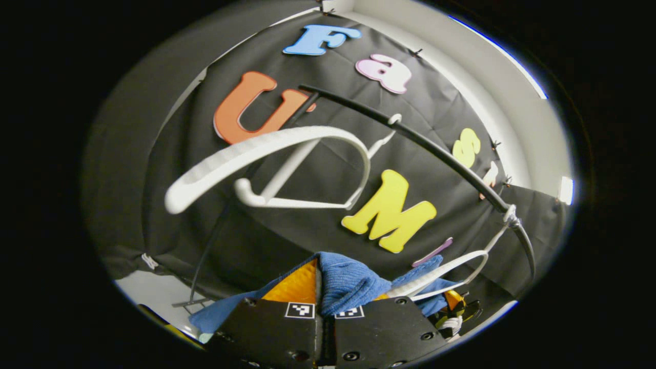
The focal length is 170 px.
> is there a blue knitted garment here
Return a boolean.
True
> Distance of the surface at (x=233, y=133) from camera < 700mm? Return a boolean.
True
> Estimate the distance from the camera to the surface at (x=360, y=273).
97mm
